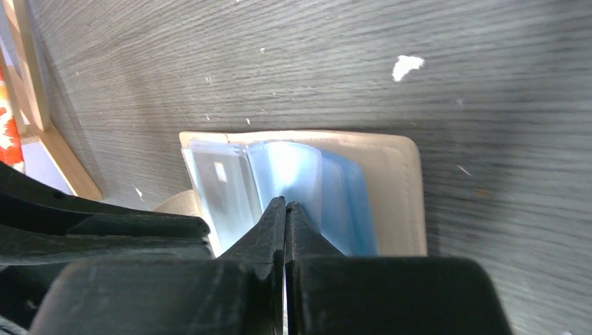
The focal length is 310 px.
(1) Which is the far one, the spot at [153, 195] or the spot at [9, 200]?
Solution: the spot at [153, 195]
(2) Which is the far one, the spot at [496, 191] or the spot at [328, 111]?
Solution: the spot at [328, 111]
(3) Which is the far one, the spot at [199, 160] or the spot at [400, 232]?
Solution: the spot at [199, 160]
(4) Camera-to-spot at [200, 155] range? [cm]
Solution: ~18.5 cm
